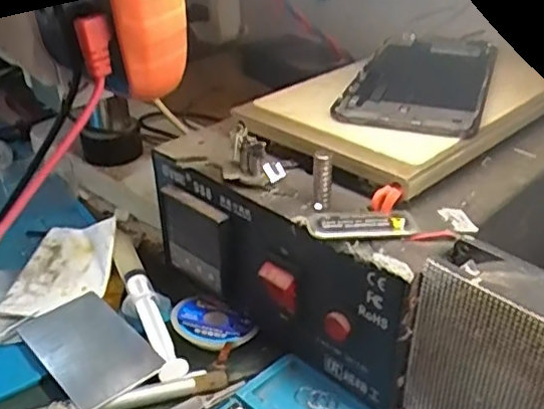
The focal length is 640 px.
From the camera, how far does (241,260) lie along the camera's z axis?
0.313 m

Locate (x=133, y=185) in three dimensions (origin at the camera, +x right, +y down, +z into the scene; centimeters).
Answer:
(-9.5, -1.3, 44.0)

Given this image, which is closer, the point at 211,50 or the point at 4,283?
the point at 4,283

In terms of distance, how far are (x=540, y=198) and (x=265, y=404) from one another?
0.167 m

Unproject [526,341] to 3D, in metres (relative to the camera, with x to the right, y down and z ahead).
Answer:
(0.088, 0.047, 0.219)

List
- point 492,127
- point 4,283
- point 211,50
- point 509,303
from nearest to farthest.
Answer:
point 509,303
point 492,127
point 4,283
point 211,50

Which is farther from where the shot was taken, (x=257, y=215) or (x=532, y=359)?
(x=257, y=215)

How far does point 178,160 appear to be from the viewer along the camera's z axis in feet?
1.039

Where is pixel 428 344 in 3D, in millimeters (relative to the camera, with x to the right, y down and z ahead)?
(63, 56, 255)

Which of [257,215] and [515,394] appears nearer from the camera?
[515,394]

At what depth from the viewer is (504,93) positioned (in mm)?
332

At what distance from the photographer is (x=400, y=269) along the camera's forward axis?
0.775 ft

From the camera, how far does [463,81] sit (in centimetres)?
33.7

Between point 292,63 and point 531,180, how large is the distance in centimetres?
33.0

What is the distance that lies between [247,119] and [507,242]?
141 mm

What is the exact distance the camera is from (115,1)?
239 millimetres

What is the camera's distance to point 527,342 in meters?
0.218

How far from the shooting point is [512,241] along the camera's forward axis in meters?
0.310

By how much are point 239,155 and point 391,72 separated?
4.48 inches

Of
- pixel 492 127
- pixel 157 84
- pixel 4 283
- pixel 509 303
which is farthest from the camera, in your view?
pixel 4 283

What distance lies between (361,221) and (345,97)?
0.291 ft

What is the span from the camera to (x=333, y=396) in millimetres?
296

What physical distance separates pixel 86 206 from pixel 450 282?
29.8 centimetres
